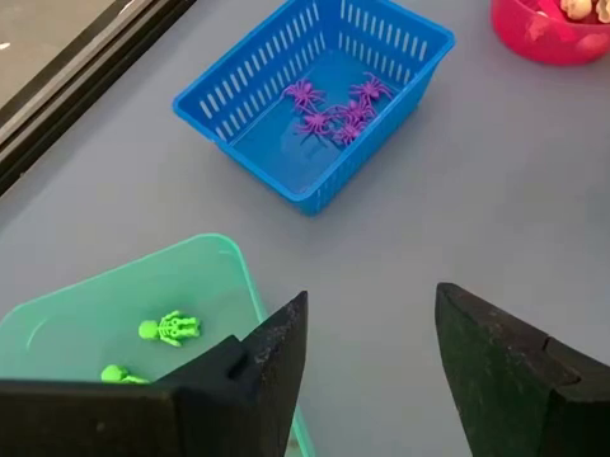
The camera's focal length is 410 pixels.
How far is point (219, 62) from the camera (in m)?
0.263
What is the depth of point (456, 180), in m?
0.281
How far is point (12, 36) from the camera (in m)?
1.532
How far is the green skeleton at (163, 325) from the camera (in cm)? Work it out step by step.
True size ~ 3.4 cm
Opposite edges: (144, 321), (199, 333)
Apparent size = sqrt((199 - 144)**2 + (333 - 321)**2) = 56 px
Distance from the camera = focal length * true size / apparent size = 410 * 3.4 / 56 = 24.9 cm
